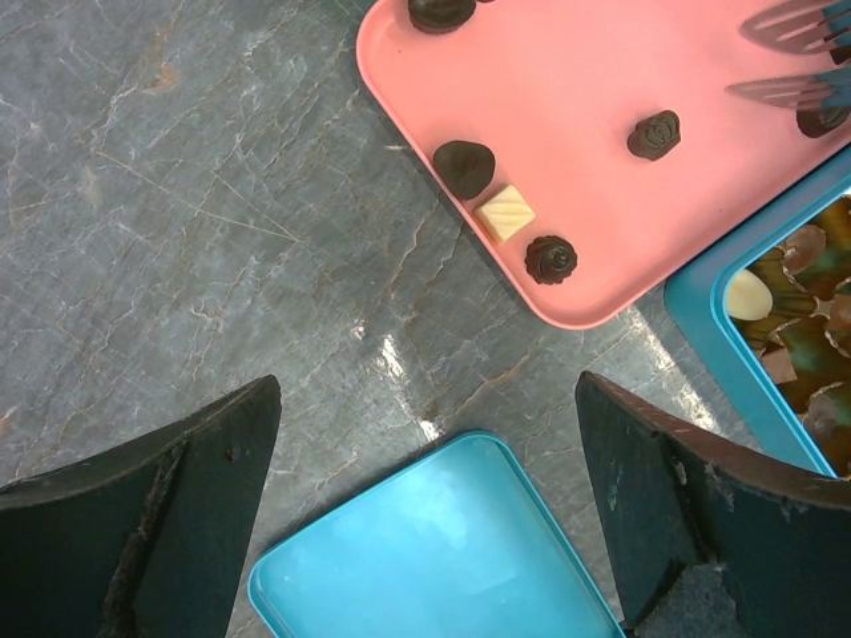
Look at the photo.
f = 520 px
To grasp the blue lid at (450, 550), the jaws have to slide right.
To bring the tool in line with the pink plastic tray at (541, 80), nudge it right.
